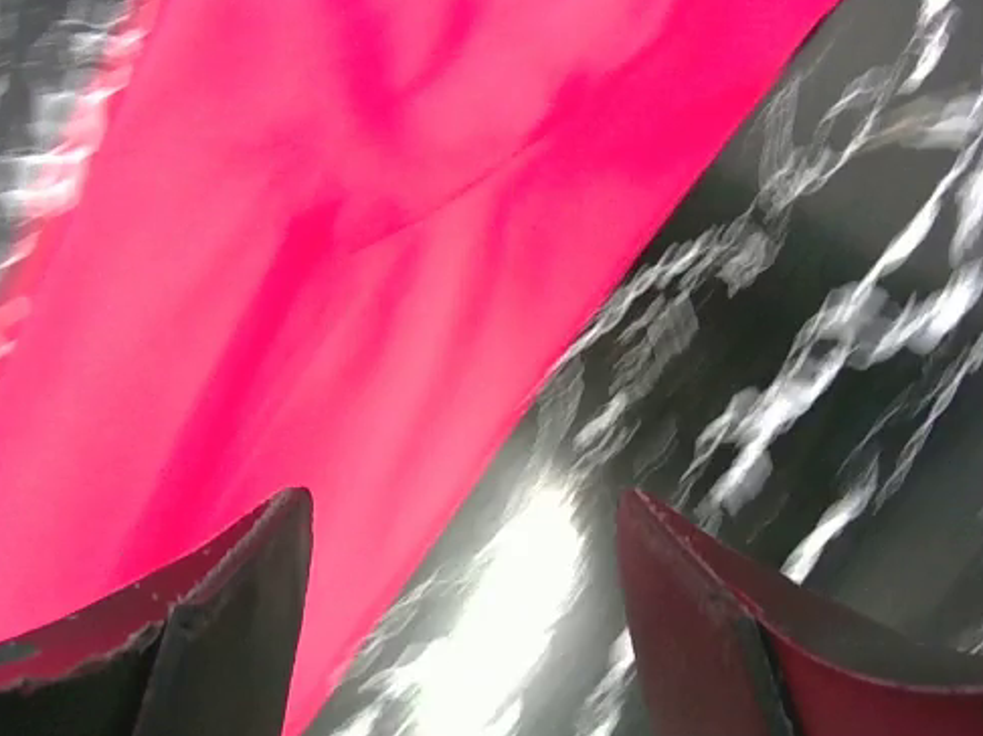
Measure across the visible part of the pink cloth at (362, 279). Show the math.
Actual size ~ 21.4 cm
Edge pixels: (117, 98), (527, 401)
Size in pixels = sqrt((527 - 117)**2 + (401 - 98)**2) = 510 px
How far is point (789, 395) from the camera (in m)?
0.295
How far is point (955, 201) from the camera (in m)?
0.278
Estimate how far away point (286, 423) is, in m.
0.331
